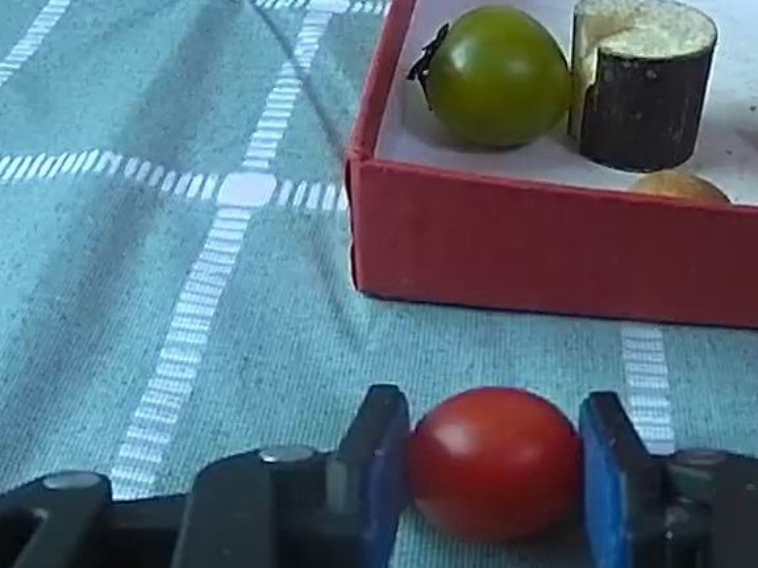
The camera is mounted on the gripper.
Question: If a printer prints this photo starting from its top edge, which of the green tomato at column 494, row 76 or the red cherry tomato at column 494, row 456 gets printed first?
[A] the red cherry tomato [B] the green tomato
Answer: [B] the green tomato

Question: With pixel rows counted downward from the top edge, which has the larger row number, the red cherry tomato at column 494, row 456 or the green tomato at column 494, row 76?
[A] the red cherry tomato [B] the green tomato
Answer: [A] the red cherry tomato

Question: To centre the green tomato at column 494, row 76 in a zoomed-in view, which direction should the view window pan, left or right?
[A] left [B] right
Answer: [B] right

